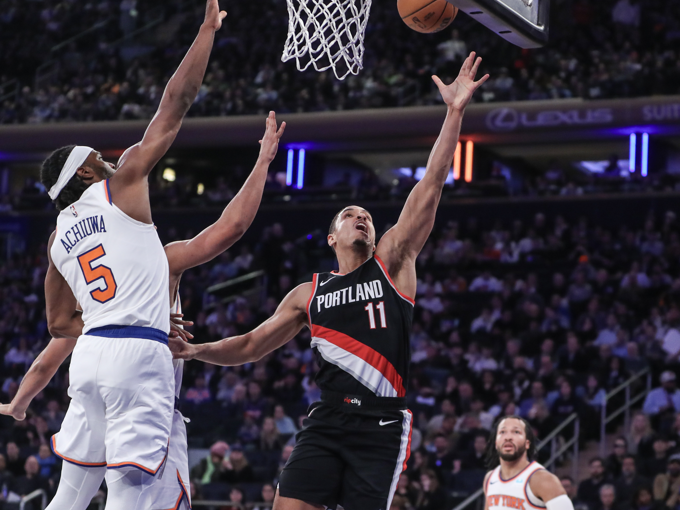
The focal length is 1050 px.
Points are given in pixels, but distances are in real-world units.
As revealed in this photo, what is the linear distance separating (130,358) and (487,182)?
740 inches

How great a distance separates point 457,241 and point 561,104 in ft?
11.5

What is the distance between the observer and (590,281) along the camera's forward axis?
1827 cm

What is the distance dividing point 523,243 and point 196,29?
10.6m

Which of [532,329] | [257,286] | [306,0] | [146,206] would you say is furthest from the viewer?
[257,286]

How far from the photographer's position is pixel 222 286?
21.4 m

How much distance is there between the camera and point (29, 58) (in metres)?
26.8

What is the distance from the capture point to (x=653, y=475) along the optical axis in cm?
1244

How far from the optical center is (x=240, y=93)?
23174mm

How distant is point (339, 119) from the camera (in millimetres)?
22521

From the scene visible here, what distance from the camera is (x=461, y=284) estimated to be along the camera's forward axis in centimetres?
1941

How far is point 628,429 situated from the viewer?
48.5 feet

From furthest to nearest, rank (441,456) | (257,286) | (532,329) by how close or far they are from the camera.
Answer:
(257,286), (532,329), (441,456)

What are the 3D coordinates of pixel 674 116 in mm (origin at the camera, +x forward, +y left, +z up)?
(20631, -6585, 2726)

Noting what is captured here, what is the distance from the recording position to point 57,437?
4.68 meters

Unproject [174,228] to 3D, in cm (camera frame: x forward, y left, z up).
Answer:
(2371, 376, 60)

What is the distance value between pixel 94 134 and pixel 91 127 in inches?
7.4

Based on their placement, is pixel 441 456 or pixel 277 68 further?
pixel 277 68

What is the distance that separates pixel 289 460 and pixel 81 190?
6.06 feet

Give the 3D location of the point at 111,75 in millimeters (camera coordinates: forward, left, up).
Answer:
(25647, 5612, 4420)

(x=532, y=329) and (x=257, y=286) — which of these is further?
(x=257, y=286)

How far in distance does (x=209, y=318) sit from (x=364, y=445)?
1456 cm

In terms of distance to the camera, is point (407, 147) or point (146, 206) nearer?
point (146, 206)
